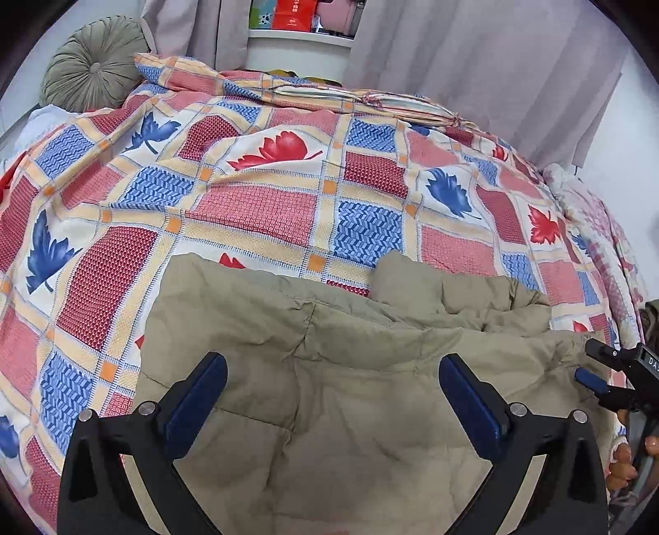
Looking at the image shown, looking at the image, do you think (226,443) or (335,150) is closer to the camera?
(226,443)

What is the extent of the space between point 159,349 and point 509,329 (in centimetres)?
34.1

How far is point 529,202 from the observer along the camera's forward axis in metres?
0.477

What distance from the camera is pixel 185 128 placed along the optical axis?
1.083ft

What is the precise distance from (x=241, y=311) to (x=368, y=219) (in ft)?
0.692

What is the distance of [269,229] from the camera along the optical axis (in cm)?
28.0

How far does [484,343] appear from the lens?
8.18 inches

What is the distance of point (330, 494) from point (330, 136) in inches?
19.44

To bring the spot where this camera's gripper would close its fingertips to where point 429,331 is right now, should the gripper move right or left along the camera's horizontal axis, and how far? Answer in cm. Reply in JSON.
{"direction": "right", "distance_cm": 8.2}

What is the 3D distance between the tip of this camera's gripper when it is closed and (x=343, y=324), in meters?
0.065

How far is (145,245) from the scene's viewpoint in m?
0.233

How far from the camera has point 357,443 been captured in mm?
169

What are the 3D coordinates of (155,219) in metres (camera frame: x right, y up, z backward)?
(-0.212, 0.075, -0.248)

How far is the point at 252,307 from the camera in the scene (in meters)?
0.186

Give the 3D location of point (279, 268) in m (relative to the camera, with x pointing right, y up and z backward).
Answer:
(-0.057, 0.015, -0.274)

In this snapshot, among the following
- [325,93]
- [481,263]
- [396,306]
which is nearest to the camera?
[396,306]

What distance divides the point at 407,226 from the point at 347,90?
1.322ft

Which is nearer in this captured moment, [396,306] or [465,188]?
[396,306]

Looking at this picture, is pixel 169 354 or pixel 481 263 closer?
pixel 169 354

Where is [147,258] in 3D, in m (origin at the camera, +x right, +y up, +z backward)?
(-0.204, 0.026, -0.228)

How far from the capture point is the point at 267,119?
39.6 cm

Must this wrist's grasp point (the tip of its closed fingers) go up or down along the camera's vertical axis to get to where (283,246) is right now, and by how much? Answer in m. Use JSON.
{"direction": "up", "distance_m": 0.074}

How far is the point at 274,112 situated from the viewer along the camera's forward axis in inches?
16.33

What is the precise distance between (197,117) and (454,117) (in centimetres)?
66.4

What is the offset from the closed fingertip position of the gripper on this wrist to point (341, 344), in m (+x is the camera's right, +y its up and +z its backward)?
(0.008, -0.015, -0.067)

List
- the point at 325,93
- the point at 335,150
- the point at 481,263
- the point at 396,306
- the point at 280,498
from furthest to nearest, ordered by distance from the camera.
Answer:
the point at 325,93 > the point at 335,150 > the point at 481,263 > the point at 396,306 > the point at 280,498

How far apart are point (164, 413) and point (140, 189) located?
337mm
